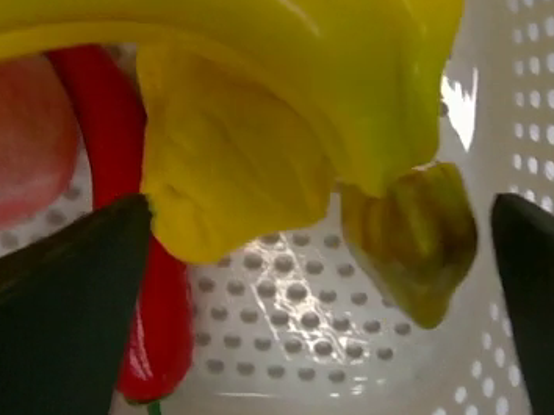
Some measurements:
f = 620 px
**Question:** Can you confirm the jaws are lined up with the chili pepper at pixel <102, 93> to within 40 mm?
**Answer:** no

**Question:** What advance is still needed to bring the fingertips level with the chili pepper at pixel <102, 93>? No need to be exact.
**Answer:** 57 mm forward.

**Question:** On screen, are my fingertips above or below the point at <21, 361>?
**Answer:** Above.

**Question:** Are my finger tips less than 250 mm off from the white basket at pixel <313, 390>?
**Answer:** yes

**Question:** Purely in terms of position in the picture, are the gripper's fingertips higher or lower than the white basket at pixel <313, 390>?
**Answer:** Higher.

